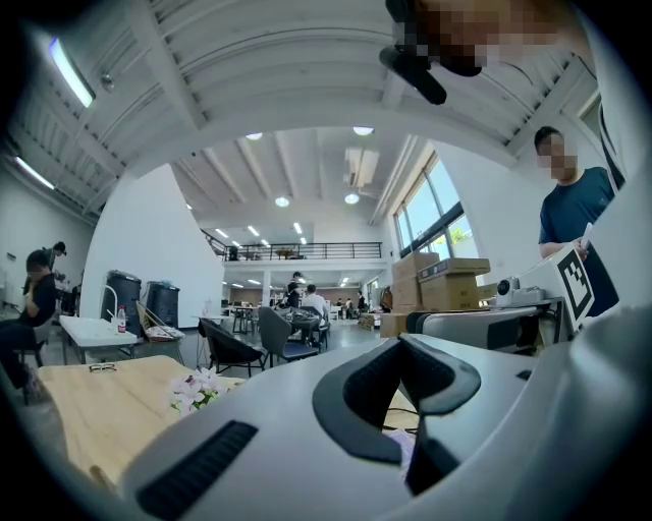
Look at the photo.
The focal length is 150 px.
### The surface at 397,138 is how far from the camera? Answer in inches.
Approximately 148.1 in.

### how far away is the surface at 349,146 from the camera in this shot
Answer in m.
Approximately 4.246 m.

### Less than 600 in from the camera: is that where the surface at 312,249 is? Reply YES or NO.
YES.

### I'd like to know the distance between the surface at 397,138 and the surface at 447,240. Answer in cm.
Approximately 341.8 cm.

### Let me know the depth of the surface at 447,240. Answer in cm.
Approximately 295.6 cm.

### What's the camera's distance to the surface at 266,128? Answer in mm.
Approximately 1067 mm.

